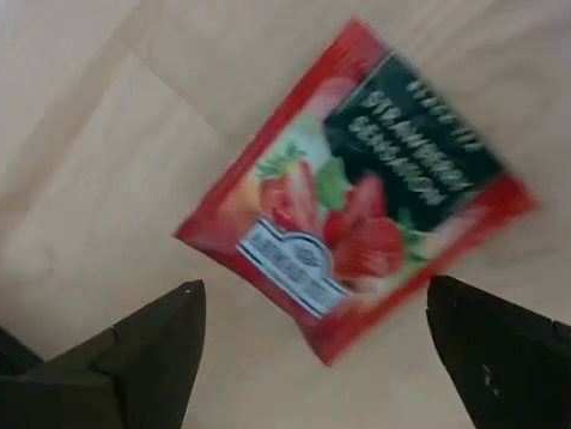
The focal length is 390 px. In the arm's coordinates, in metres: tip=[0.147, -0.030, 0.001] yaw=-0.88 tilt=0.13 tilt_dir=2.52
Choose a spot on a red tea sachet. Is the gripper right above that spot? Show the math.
Red tea sachet: pixel (352, 205)
Spot straight below the gripper: (314, 272)
Gap right in the picture ≈ 0.010 m
Gap up in the picture ≈ 0.022 m
Picture right, in the arm's axes = (cos(yaw), sin(yaw)) = (cos(-0.88), sin(-0.88)) = (0.637, -0.771)
Picture up, in the arm's axes = (-sin(yaw), cos(yaw)) = (0.771, 0.637)
Move = gap right × picture right + gap up × picture up = 0.010 × (0.637, -0.771) + 0.022 × (0.771, 0.637) = (0.023, 0.006) m
Target = tip + move = (0.147, -0.030) + (0.023, 0.006) = (0.170, -0.024) m
Length of the move = √(0.023² + 0.006²) = 0.024 m
Lined up (within 0.02 m)? 0.024 ≥ 0.02, so no
